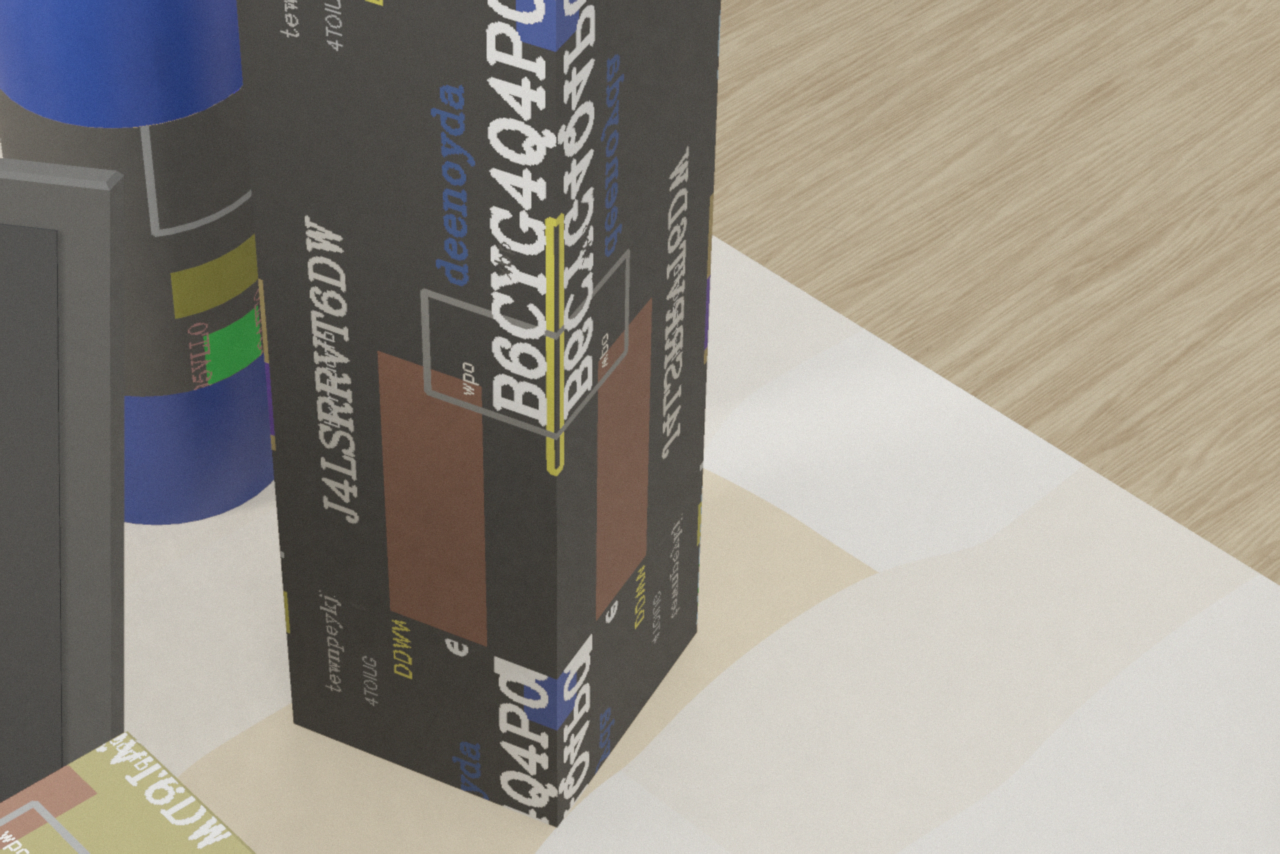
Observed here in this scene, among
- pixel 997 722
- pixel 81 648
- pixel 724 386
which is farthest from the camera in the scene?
pixel 724 386

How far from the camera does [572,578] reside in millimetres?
645

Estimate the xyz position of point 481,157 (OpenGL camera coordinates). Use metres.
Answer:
(-0.029, 0.049, -0.578)

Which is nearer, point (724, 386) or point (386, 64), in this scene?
point (386, 64)

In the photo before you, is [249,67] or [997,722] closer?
[249,67]

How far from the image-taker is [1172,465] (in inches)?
80.17

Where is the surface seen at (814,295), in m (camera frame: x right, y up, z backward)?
(0.118, 0.089, -2.164)

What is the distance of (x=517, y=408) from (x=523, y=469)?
0.050ft

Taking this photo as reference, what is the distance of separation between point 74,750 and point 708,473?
24.1 centimetres

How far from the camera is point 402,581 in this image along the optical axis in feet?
2.164

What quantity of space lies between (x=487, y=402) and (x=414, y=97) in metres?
0.068

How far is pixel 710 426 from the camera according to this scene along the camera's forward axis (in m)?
0.787

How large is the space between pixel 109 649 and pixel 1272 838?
26.7cm

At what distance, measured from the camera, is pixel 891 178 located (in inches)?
89.27

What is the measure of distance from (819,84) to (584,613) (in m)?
1.729

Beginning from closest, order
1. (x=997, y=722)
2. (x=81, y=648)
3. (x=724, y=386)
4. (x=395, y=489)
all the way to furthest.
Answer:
(x=81, y=648), (x=395, y=489), (x=997, y=722), (x=724, y=386)

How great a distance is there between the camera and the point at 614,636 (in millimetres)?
679

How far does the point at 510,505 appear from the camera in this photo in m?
0.630

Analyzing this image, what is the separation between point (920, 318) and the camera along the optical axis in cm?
214.7

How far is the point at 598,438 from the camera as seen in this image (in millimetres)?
633

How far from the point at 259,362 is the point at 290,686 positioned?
8.5cm

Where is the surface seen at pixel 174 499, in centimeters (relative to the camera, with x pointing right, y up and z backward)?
(-11.0, -1.7, -75.2)

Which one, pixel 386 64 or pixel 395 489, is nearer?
pixel 386 64
